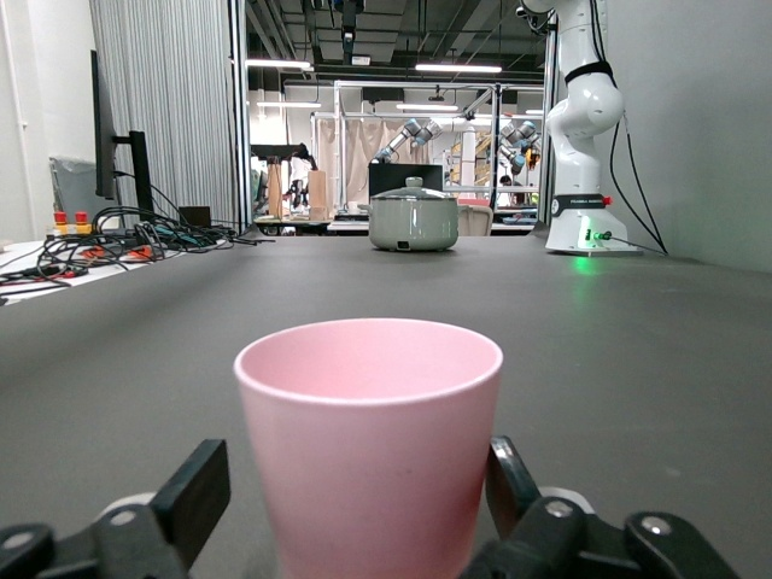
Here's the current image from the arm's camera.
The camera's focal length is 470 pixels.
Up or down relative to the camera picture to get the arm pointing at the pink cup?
Up.
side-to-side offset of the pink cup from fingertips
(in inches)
Right by 0.2 inches.
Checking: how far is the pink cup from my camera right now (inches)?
4.0 inches.
